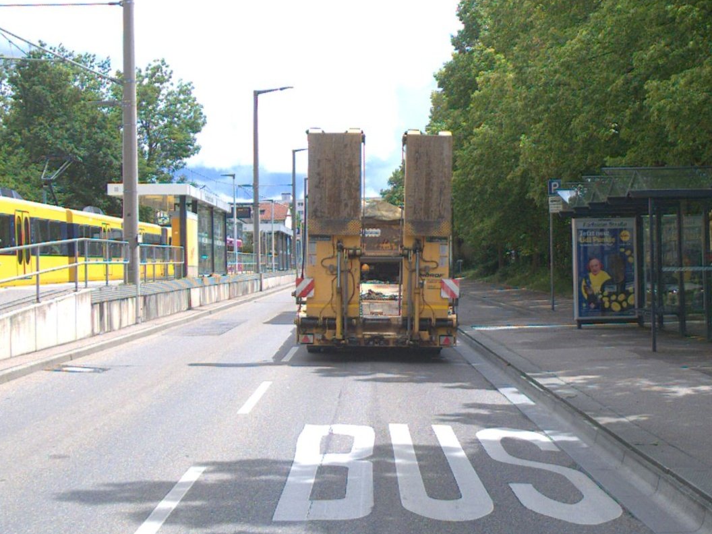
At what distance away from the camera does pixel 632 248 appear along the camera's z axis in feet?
73.0

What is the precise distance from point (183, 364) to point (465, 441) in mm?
7919

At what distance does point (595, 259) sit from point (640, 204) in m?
3.13

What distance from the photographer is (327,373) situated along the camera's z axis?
50.4 ft

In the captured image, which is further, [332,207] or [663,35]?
[663,35]

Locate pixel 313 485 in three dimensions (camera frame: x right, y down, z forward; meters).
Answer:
(-0.29, 1.44, 7.58)

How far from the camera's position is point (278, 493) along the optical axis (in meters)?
7.38

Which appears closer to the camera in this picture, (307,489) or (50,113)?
(307,489)

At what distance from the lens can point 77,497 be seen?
282 inches

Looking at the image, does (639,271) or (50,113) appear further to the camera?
(50,113)

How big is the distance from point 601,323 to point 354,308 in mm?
8355

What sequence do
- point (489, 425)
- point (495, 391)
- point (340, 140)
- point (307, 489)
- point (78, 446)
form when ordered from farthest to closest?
point (340, 140) > point (495, 391) > point (489, 425) > point (78, 446) > point (307, 489)

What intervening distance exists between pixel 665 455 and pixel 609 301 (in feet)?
48.4

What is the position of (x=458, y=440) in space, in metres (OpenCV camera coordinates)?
(0.90, 1.45, 9.55)

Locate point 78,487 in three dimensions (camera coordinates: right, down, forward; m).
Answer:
(-1.92, 1.45, 7.62)

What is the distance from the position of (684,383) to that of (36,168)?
169ft

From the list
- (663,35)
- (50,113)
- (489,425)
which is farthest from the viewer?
(50,113)

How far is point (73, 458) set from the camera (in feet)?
28.6

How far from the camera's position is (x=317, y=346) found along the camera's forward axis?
54.9ft

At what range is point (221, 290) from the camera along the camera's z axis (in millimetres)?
38749

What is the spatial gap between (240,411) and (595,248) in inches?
499

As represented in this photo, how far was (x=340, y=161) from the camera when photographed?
1640 cm

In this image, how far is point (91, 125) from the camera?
6272cm
